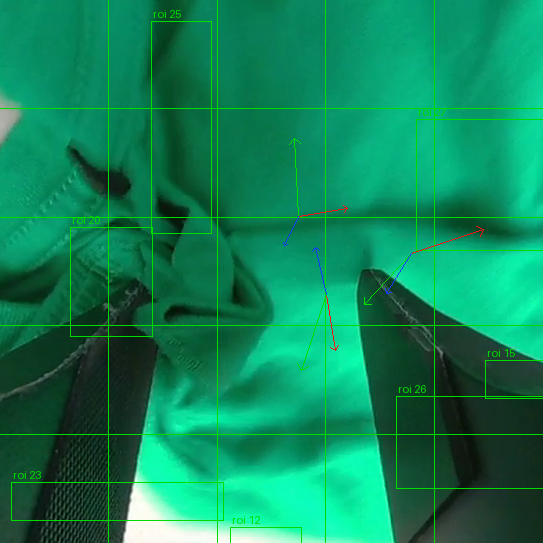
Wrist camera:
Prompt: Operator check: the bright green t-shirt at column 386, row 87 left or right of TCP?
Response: Right.

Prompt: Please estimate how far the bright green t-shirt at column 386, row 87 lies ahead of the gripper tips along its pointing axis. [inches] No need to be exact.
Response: Approximately 1 in.

